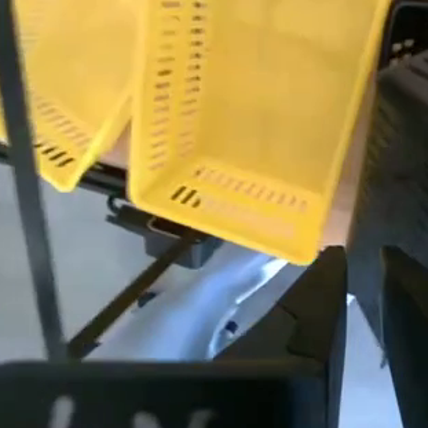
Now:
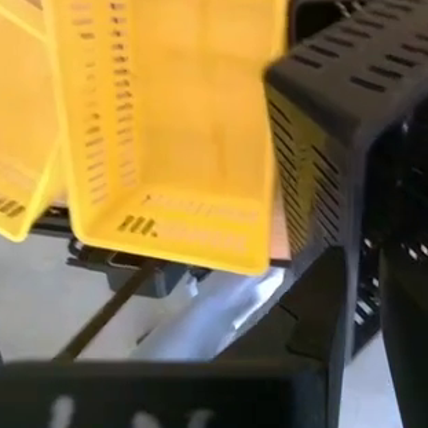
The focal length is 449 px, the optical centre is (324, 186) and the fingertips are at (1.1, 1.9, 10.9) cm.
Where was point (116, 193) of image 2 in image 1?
[173, 162]
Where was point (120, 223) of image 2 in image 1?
[173, 193]
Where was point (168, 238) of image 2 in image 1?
[218, 215]
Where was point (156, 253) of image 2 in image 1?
[204, 228]
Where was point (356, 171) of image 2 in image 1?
out of view
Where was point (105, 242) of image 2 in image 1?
[156, 209]
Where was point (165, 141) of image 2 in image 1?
[228, 118]
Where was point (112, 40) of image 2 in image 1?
[193, 11]
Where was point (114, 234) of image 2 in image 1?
[167, 202]
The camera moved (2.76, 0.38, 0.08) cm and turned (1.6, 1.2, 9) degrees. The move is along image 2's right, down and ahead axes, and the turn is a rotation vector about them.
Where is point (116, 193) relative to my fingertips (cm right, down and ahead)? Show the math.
Same point in image 1: (173, 162)
Lens distortion: small
With the camera's turn undone = (173, 162) rotated by (-1.6, -1.2, -9) degrees = (162, 199)
Parallax in x = 162 - 116 = 46 px
Pixels from centre = 162 - 324 = -162 px
Depth = (focal length * move right - pixels from centre * move ahead) / parallax = (449 * 2.76 - (-162) * 0.08) / 46 = (1239.24 - (-12.96)) / 46 = 1252.2 / 46 = 27.2 cm
Right of the camera = (x - centre x) * depth / focal length = (116 - 324) * 27.2 / 449 = -12.6 cm
Down from the camera = (y - centre y) * depth / focal length = (193 - 186) * 27.2 / 449 = 0.4 cm
Offset = (right, down, depth) - fingertips = (-12.6, 0.4, 27.2) - (1.1, 1.9, 10.9) = (-13.7, -1.5, 16.3) cm
If I closed now, would that point be between the fingertips? no
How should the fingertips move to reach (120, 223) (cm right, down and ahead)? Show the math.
Same point in image 1: (173, 193)
Lens distortion: small
With the camera's turn undone = (173, 193) rotated by (-1.6, -1.2, -9) degrees = (166, 230)
Parallax in x = 166 - 120 = 46 px
Pixels from centre = 166 - 324 = -158 px
Depth = (focal length * move right - pixels from centre * move ahead) / parallax = (449 * 2.76 - (-158) * 0.08) / 46 = (1239.24 - (-12.64)) / 46 = 1251.88 / 46 = 27.2 cm
Right of the camera ≈ -12.5 cm
Down from the camera ≈ 2.3 cm
Offset = (right, down, depth) - fingertips = (-12.5, 2.3, 27.2) - (1.1, 1.9, 10.9) = (-13.6, 0.4, 16.3) cm
If I closed now, would that point be between the fingertips? no
